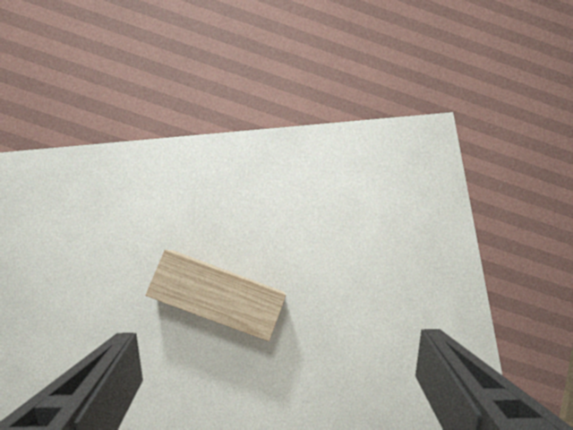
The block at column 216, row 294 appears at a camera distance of 22.6 cm.
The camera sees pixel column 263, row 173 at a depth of 26.5 cm.
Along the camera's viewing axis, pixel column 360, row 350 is 25.4 cm out.
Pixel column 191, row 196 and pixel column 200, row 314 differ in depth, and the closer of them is pixel column 200, row 314.
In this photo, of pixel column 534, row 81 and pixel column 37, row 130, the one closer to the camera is pixel column 37, row 130.
